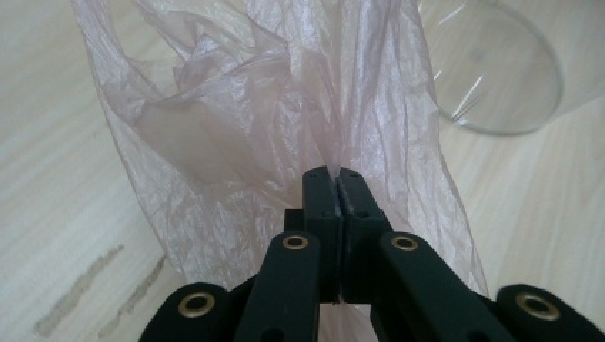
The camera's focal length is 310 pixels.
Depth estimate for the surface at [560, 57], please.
Roughly 25.6 cm from the viewpoint.
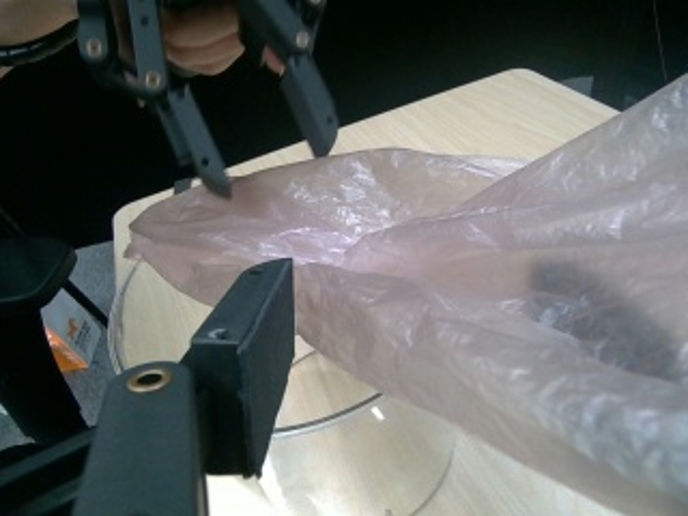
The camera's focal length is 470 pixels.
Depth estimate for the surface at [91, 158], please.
Roughly 125.9 cm from the viewpoint.
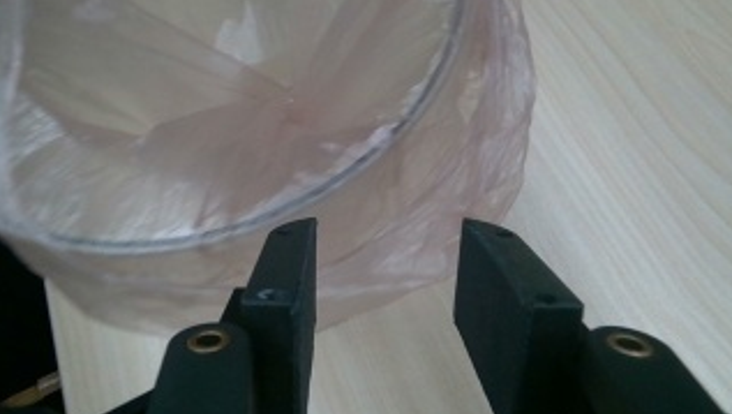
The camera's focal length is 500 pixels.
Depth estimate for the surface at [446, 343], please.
Roughly 25.1 cm from the viewpoint.
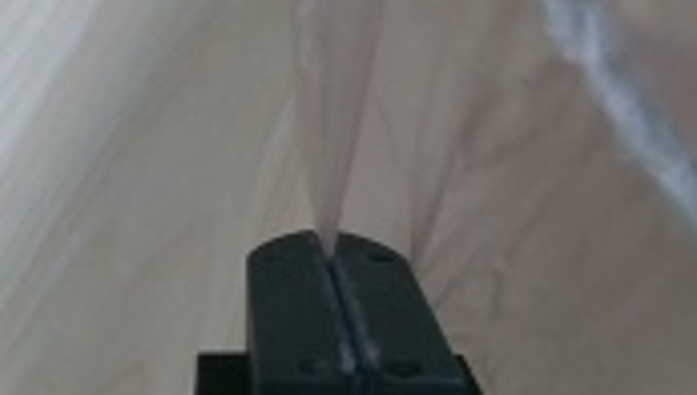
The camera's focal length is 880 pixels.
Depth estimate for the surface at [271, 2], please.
Roughly 25.6 cm from the viewpoint.
